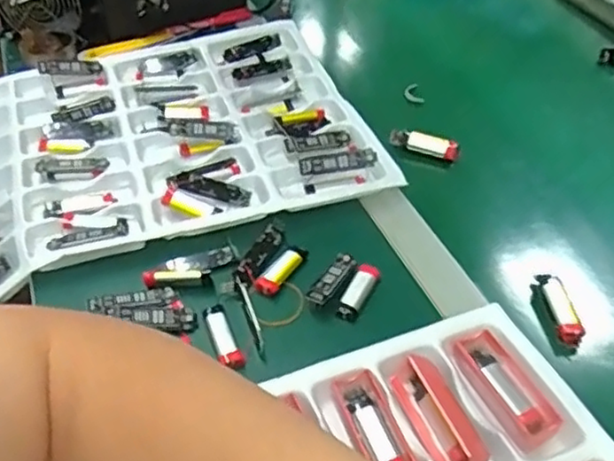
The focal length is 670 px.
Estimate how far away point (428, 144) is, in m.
0.656
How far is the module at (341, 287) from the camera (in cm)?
52.5
